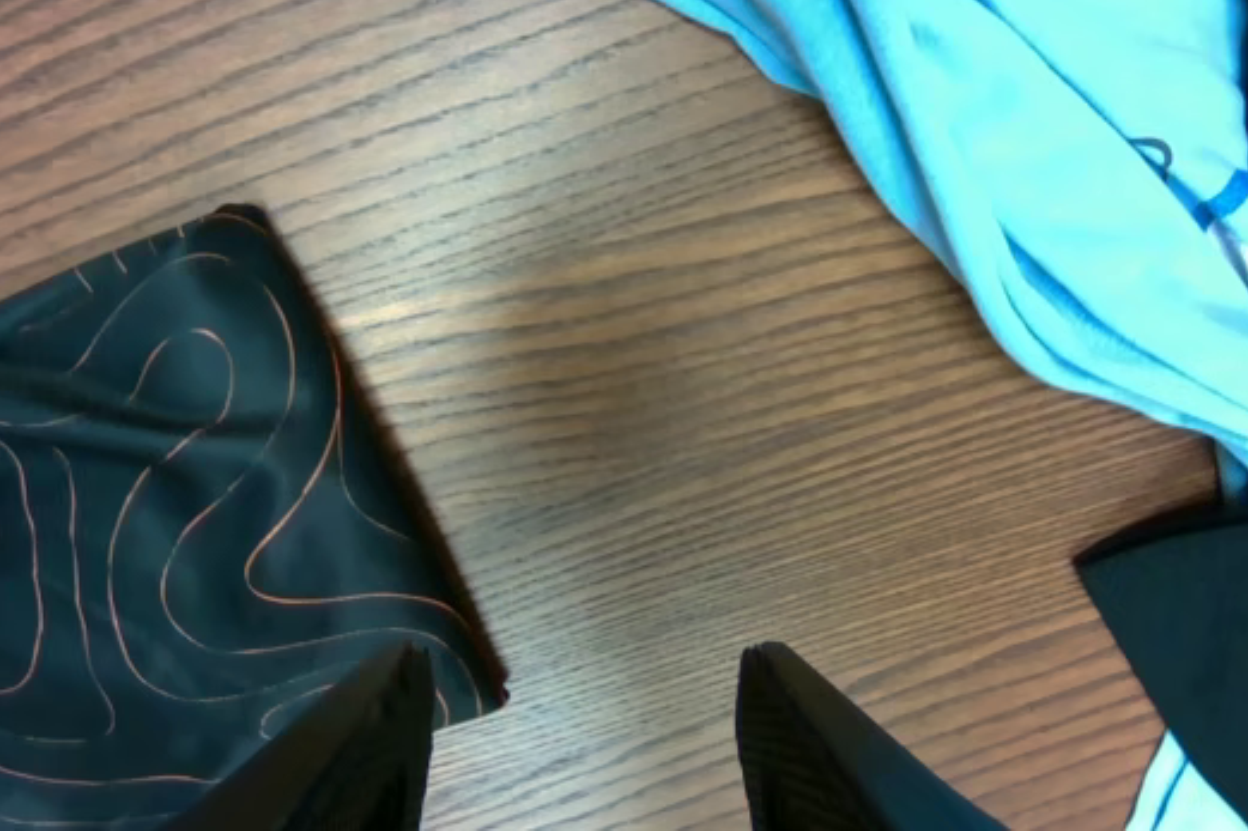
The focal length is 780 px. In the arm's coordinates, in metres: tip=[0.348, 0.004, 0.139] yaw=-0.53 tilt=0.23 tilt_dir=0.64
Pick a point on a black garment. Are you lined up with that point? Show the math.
Black garment: at (128, 547)
Spot straight below the gripper: (542, 407)
Offset right in the image ~ -0.118 m
Offset up in the image ~ -0.036 m
Image right, in the arm's axes = (cos(yaw), sin(yaw)) = (cos(-0.53), sin(-0.53)) = (0.863, -0.506)
Image up, in the arm's axes = (-sin(yaw), cos(yaw)) = (0.506, 0.863)
Move = offset right * image right + offset up * image up = -0.118 * (0.863, -0.506) + (-0.036) * (0.506, 0.863) = (-0.120, 0.029) m
Goal = tip + move = (0.348, 0.004) + (-0.120, 0.029) = (0.228, 0.033) m
Distance to move = sqrt((-0.120)**2 + 0.029**2) = 0.123 m
Lined up (within 0.02 m)? 0.123 >= 0.02, so no
